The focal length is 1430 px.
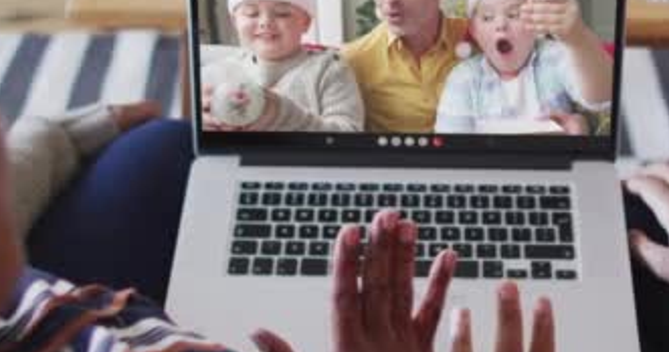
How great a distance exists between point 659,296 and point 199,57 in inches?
17.4

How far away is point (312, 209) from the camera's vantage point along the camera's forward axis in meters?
1.24

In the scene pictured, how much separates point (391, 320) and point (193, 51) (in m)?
0.32

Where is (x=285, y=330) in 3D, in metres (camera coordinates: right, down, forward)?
(-0.04, 0.12, 1.13)

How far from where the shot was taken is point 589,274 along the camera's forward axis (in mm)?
1170

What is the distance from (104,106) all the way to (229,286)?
0.29m

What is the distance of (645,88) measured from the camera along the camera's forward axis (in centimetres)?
235

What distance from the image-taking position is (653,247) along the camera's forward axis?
1183 millimetres

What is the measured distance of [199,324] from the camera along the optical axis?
114cm

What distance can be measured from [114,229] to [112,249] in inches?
0.8

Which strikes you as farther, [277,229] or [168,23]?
[168,23]

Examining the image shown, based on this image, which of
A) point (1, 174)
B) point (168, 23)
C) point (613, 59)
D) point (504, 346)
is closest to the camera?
point (1, 174)

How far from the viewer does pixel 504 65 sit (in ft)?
4.04

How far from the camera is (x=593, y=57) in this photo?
1.22m

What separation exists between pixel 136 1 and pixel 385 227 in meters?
0.61

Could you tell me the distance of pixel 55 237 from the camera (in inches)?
48.4

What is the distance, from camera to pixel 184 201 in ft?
4.12

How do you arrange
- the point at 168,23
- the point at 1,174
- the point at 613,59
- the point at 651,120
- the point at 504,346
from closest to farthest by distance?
1. the point at 1,174
2. the point at 504,346
3. the point at 613,59
4. the point at 168,23
5. the point at 651,120

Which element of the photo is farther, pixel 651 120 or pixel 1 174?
pixel 651 120

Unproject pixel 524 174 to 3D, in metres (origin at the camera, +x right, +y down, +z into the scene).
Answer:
(0.17, 0.00, 1.26)

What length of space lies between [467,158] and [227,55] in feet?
0.75

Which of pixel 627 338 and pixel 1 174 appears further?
pixel 627 338

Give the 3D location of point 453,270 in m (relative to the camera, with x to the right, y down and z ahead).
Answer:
(0.09, 0.07, 1.08)
